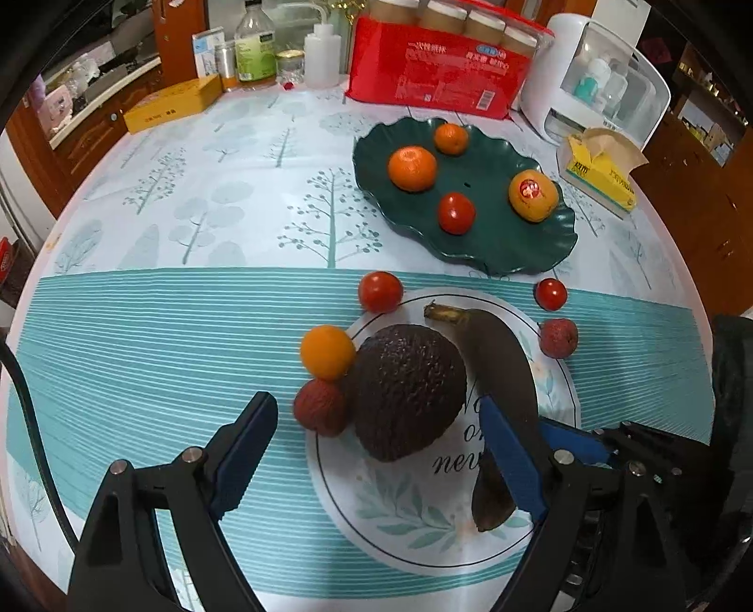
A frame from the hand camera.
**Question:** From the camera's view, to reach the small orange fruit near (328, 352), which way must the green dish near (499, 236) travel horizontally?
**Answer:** left

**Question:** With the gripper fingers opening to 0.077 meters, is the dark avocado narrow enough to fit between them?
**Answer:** yes

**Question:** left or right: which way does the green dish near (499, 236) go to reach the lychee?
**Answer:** left

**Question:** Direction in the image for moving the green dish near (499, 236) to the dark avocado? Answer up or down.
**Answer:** down

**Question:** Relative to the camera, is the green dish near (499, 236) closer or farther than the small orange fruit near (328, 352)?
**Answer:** farther

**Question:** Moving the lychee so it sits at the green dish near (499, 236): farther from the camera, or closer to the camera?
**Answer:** farther

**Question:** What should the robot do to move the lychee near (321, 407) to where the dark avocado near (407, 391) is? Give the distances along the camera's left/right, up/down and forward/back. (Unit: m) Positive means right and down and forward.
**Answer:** (0.041, -0.013, -0.017)

